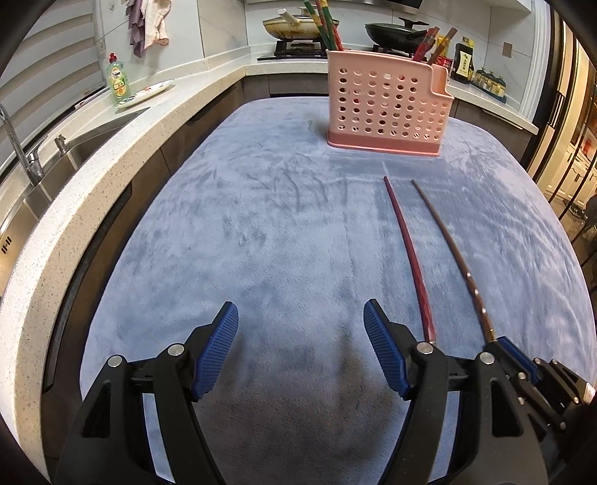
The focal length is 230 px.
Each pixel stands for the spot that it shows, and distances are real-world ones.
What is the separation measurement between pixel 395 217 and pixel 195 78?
687 mm

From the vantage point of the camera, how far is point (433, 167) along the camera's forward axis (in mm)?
280

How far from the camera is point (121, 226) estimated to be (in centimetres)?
24.4

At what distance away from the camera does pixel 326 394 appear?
0.13 meters

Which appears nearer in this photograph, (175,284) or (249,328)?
(249,328)

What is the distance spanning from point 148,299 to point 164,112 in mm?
327

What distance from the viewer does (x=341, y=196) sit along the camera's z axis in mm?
244

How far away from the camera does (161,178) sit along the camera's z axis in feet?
1.11

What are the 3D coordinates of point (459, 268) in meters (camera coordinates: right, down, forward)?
(0.153, 0.025, 0.180)

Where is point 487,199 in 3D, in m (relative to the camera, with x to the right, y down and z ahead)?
(0.265, -0.059, 0.238)

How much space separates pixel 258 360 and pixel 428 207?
9.04 inches

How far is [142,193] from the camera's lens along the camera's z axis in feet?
0.95

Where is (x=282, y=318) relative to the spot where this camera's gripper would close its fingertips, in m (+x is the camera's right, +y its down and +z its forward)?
(-0.013, 0.023, 0.034)

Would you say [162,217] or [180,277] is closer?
[180,277]

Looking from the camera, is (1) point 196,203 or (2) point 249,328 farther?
(1) point 196,203

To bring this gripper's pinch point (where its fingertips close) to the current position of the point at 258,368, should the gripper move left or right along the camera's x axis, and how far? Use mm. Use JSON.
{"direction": "left", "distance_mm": 29}

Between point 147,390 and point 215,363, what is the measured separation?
32 millimetres

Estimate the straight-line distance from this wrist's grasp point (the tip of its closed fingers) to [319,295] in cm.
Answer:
4.8

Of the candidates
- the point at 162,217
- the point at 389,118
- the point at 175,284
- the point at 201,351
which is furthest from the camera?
the point at 389,118

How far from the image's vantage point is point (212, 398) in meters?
0.13

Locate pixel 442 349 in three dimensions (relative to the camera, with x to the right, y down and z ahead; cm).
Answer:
(11.0, 8.3, 13.8)

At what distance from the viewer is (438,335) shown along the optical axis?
145mm

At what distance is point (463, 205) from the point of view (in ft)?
0.76

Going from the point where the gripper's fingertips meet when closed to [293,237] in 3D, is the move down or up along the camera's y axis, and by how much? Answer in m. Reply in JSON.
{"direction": "up", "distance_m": 0.039}

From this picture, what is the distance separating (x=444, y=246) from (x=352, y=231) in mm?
97

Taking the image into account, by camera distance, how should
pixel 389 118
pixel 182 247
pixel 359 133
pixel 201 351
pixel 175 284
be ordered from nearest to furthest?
pixel 201 351 → pixel 175 284 → pixel 182 247 → pixel 389 118 → pixel 359 133

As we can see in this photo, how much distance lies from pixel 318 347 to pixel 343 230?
0.364 ft
